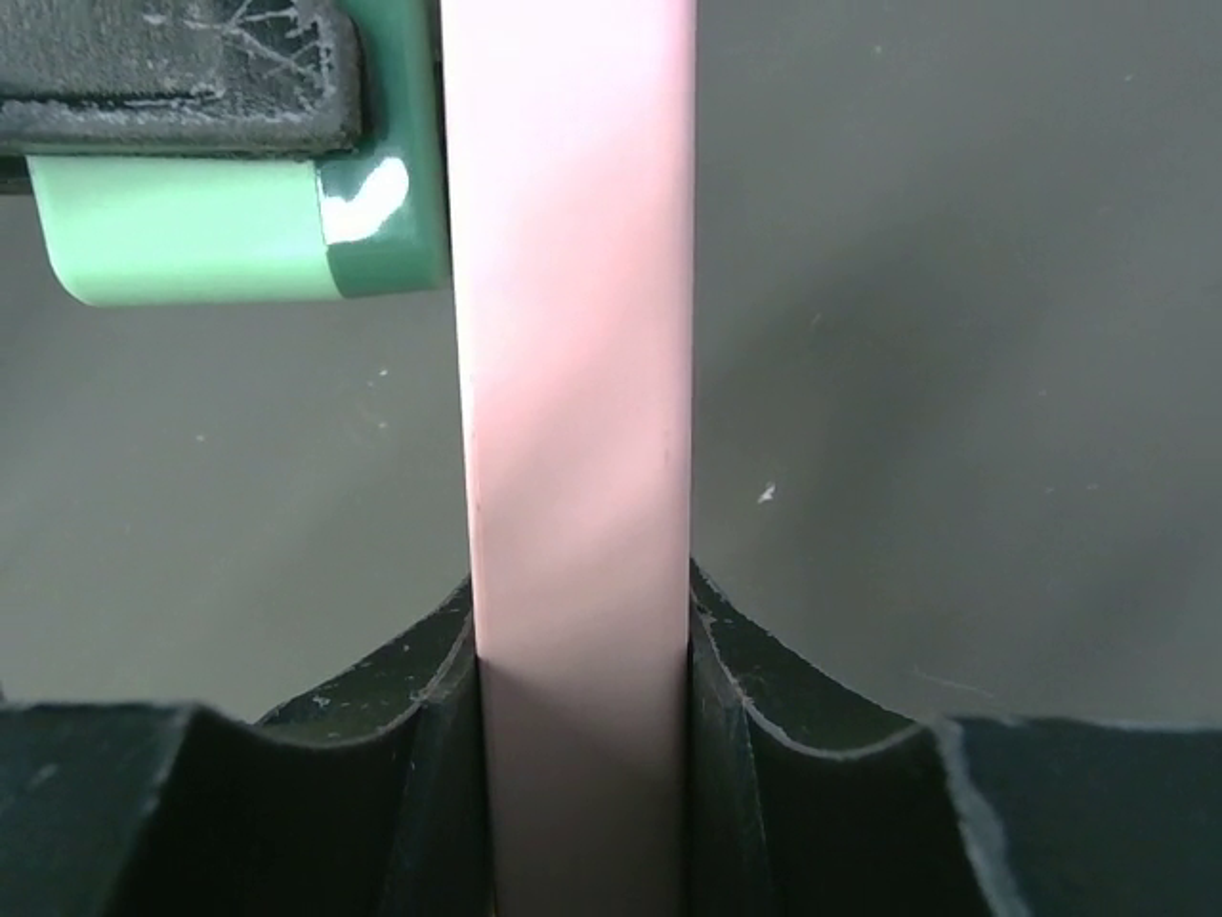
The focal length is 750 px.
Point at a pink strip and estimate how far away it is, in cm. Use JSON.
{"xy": [566, 90], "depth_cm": 8.2}
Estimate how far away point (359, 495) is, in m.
0.28
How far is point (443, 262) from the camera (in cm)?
8.7
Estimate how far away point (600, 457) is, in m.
0.09
